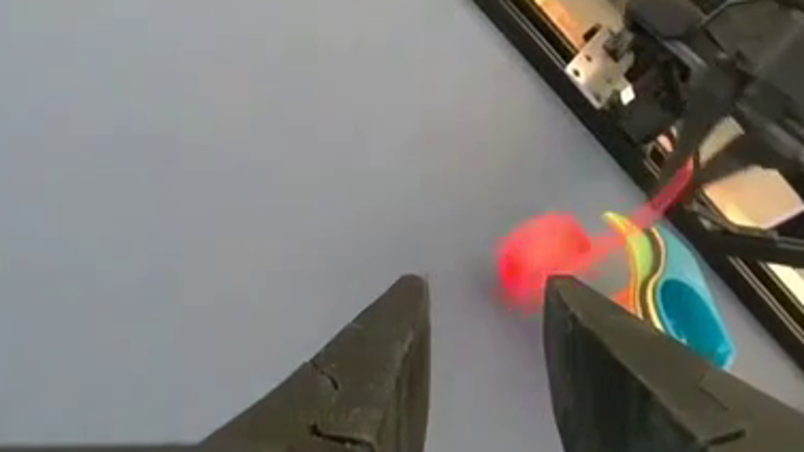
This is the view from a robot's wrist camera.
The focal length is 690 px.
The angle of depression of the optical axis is 40 deg.
